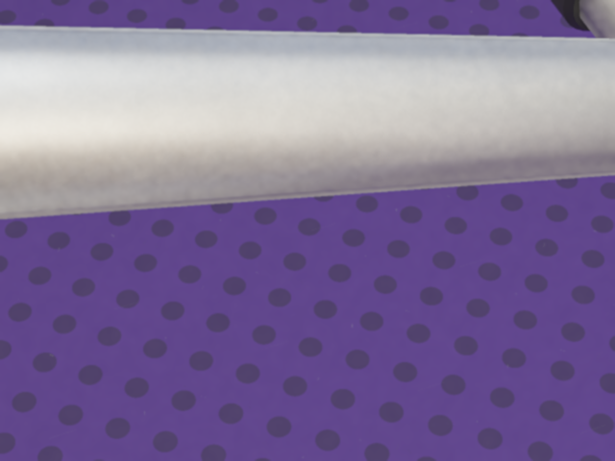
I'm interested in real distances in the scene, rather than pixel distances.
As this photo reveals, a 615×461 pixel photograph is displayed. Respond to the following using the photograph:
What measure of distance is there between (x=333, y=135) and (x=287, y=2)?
1608 millimetres

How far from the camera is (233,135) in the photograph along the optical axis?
427mm

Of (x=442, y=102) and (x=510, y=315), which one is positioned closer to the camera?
(x=442, y=102)

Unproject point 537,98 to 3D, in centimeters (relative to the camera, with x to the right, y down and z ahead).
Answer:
(7.3, -4.2, 51.2)

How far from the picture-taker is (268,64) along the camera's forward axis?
1.445 ft

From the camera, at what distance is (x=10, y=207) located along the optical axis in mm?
396

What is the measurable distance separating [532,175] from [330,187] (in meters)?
0.092

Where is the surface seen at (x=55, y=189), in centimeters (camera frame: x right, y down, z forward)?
(-6.2, -1.0, 39.8)

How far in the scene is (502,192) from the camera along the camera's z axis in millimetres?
1839

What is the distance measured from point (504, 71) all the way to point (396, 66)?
0.048m

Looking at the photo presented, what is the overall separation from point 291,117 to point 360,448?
3.978ft

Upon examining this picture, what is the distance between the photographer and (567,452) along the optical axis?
5.320 ft

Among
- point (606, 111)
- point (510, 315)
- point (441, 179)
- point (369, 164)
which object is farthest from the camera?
point (510, 315)

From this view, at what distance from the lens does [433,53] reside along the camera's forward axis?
1.607 ft

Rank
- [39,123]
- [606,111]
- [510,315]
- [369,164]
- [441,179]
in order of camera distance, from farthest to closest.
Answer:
[510,315] → [606,111] → [441,179] → [369,164] → [39,123]

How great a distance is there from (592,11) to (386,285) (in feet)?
3.666

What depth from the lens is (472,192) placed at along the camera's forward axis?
183.9cm

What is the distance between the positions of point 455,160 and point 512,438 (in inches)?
46.18

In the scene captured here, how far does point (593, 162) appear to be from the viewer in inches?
21.53

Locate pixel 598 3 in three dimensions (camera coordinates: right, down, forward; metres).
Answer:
(0.116, -0.090, 0.644)

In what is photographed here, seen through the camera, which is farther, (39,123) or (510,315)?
(510,315)

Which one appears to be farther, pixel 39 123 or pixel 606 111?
pixel 606 111

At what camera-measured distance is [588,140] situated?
53.4 centimetres
